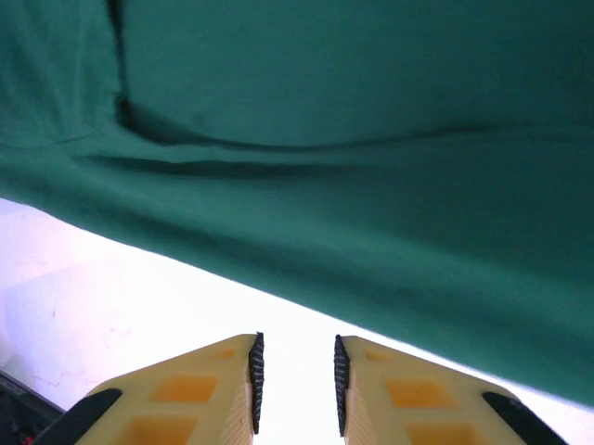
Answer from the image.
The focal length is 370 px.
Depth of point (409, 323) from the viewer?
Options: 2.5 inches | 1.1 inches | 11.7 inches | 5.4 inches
5.4 inches
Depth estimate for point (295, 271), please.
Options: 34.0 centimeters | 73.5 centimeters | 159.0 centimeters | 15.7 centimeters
15.7 centimeters
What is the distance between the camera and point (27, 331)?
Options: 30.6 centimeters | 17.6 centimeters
30.6 centimeters
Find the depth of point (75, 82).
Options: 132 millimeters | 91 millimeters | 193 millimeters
193 millimeters
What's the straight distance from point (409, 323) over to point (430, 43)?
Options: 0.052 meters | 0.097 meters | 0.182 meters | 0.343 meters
0.097 meters
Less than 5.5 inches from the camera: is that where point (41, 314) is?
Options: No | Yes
No
